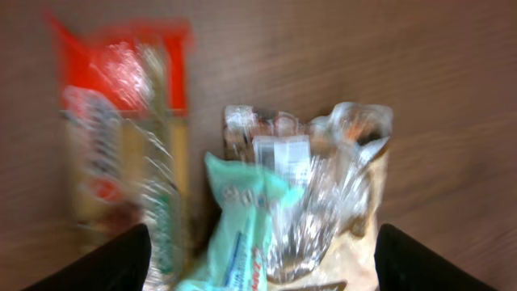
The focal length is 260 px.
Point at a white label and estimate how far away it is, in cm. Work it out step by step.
Position in the image: (283, 153)
Edge pixels: (255, 160), (309, 160)
Span in the image = 309 - 255 = 54 px
Actual span ≈ 4.9 cm
Distance from the camera = focal length * actual span / span in the image = 260 * 4.9 / 54 = 23.6 cm
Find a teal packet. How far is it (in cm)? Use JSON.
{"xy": [254, 193], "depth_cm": 21.8}
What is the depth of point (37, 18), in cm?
19.2
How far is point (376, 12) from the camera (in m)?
0.27
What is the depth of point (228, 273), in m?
0.21
